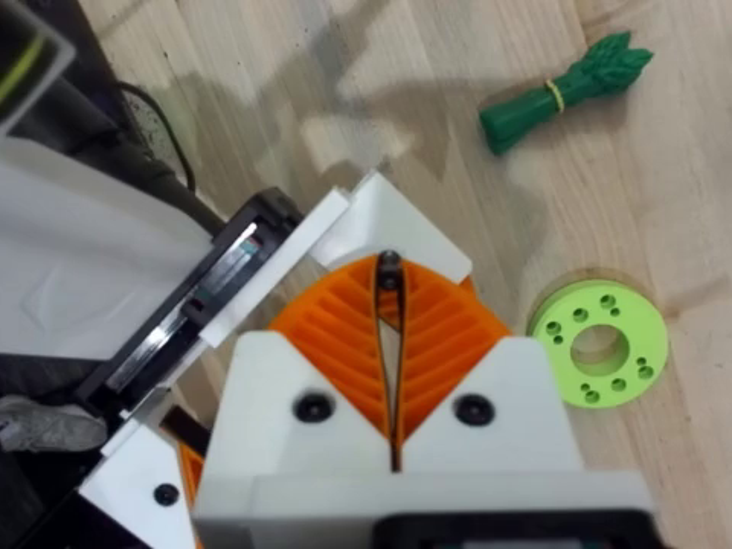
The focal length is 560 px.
[INFO] depth reading for the vegetable: 32.8 cm
[INFO] direct distance point (189, 427)–the screw @ (386, 272): 12.0 cm
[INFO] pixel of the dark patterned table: no dark patterned table in this image
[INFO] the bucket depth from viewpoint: no bucket in this image
[INFO] line length point (157, 234) to point (279, 264): 4.3 cm
[INFO] depth to point (38, 38): 10.1 cm
